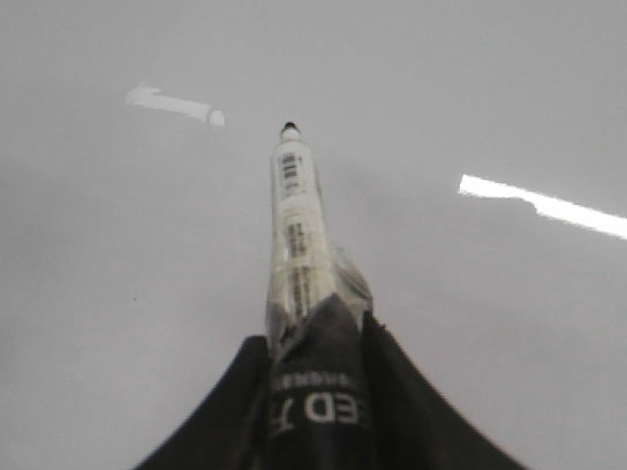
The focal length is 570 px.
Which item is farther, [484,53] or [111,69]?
[111,69]

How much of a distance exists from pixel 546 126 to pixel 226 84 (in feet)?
0.56

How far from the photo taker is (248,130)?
1.033 feet

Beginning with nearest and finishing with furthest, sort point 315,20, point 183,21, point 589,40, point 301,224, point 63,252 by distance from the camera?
1. point 301,224
2. point 589,40
3. point 315,20
4. point 183,21
5. point 63,252

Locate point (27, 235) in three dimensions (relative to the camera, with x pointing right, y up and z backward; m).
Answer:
(-0.181, 0.000, -0.360)

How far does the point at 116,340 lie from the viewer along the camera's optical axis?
344 millimetres

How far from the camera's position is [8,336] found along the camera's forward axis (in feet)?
1.20

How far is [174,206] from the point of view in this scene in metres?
0.33

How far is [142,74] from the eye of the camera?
13.07 inches

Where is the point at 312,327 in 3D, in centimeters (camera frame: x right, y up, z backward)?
(0.0, -1.8, -11.1)

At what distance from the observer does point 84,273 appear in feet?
1.14

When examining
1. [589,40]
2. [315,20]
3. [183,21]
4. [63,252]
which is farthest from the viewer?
[63,252]

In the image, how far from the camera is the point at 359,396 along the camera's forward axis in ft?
0.29

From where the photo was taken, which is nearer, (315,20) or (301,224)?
(301,224)

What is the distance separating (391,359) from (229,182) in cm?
23.3

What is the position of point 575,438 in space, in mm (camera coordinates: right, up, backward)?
(124, -96, -274)

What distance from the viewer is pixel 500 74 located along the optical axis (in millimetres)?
277

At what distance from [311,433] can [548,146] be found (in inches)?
9.02

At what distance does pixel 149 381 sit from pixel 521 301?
0.702 feet

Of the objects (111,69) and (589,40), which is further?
(111,69)

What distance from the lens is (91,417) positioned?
0.35m

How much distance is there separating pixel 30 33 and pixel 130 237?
0.14 m

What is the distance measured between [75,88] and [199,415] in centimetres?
31.2
